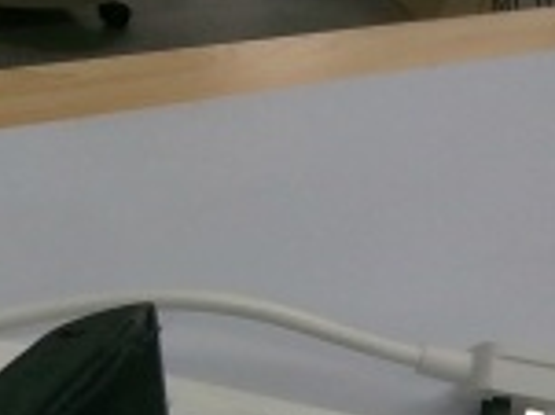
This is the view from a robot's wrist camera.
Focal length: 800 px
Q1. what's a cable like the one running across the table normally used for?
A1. It's normally used to carry power or data between devices.

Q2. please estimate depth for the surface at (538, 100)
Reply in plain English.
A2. About 0.450 m.

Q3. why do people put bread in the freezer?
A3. Freezing keeps bread from going stale or mouldy for much longer.

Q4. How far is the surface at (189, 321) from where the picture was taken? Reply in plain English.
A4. About 0.308 m from the camera.

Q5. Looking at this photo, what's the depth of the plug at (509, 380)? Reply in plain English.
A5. Its depth is about 0.242 m.

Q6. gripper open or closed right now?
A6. I can't tell, since only one dark piece that might be a finger shows at the bottom left.

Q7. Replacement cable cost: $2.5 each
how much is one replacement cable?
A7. One replacement cable costs $2.5.

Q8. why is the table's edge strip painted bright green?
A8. It isn't green; the edge strip is a light wood colour.

